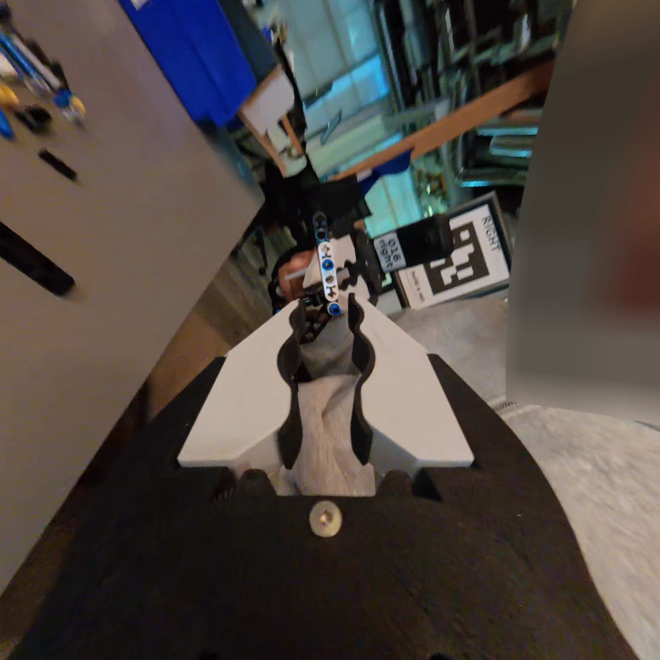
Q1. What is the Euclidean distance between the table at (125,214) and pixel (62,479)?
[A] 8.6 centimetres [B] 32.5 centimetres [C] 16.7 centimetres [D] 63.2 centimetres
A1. C

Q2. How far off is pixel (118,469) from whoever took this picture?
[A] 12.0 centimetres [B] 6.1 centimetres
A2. B

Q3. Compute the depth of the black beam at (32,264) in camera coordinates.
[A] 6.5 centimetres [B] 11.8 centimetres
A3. B

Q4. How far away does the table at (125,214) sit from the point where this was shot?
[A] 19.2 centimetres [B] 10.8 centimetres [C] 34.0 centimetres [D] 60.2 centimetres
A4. A

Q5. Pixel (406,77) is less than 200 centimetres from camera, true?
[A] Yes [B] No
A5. B

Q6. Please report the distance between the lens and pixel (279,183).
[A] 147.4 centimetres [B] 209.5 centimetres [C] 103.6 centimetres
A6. B

